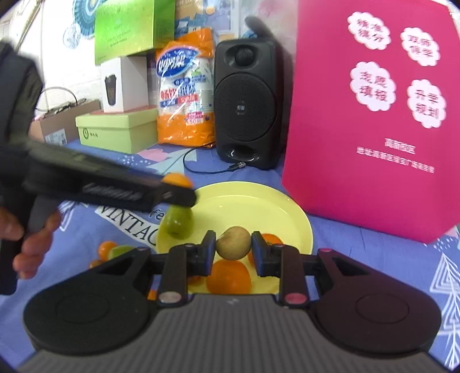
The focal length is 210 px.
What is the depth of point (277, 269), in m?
0.09
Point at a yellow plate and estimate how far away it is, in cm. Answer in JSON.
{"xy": [258, 207], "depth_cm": 30.1}
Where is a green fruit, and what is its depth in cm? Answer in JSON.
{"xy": [177, 222], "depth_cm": 24.1}
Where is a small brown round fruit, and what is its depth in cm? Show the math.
Location: (233, 242)
Opposite edges: (222, 257), (247, 230)
Apparent span = √((247 - 222)² + (257 - 230)²) = 37 px
True span ≈ 2.3 cm
Distance = focal length × true span / apparent span = 210 × 2.3 / 37 = 13.1 cm
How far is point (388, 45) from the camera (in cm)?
19.5
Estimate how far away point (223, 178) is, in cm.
36.4
